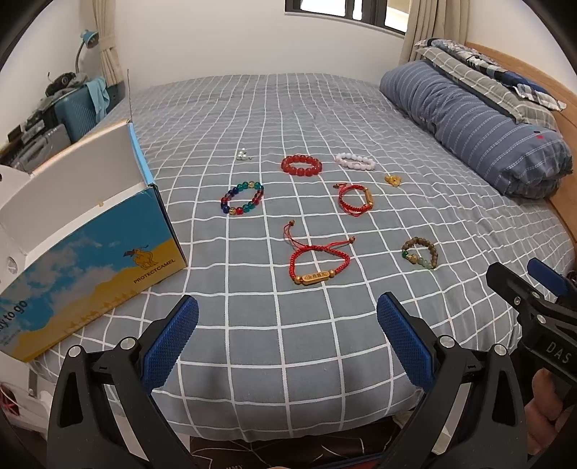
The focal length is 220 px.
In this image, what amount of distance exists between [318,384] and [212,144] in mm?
487

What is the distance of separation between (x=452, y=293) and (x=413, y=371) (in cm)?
22.0

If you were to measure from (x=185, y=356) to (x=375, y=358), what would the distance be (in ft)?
0.574

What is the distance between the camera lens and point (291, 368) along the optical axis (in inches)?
6.60

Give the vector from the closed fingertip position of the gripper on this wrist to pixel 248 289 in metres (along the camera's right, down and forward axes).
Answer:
(-0.039, 0.018, 0.088)

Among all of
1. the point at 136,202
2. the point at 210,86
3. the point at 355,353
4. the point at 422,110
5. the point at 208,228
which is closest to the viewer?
the point at 136,202

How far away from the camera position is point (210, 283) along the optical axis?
0.222 metres

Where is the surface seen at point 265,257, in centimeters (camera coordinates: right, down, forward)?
(-2.4, 2.2, 24.6)

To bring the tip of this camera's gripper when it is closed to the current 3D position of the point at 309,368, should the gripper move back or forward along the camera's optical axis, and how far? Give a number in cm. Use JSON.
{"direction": "forward", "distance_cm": 3.7}

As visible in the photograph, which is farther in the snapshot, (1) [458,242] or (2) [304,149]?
(2) [304,149]

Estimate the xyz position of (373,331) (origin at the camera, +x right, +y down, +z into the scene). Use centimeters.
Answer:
(8.3, 9.0, 18.8)

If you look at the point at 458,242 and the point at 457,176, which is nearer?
the point at 458,242

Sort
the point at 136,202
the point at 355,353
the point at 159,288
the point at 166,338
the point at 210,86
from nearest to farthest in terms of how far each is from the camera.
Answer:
the point at 166,338
the point at 136,202
the point at 355,353
the point at 159,288
the point at 210,86

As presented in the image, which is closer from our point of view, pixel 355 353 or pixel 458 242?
pixel 355 353

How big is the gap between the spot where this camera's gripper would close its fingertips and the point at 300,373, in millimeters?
89

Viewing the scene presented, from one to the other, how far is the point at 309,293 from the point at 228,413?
141 millimetres

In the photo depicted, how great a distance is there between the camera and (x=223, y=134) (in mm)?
496

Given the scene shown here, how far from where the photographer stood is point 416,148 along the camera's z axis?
0.525 metres

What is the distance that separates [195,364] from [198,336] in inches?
1.09

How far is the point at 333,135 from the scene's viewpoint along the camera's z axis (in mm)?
517

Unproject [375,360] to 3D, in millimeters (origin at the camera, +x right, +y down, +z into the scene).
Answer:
(82, 114, 170)

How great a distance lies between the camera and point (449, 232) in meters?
0.292

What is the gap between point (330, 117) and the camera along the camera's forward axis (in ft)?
2.121

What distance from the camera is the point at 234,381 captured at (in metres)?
0.158

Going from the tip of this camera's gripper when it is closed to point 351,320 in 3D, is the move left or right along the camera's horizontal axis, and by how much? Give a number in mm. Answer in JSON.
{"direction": "right", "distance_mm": 62}

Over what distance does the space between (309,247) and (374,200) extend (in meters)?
0.149

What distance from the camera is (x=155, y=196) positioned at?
0.159 metres
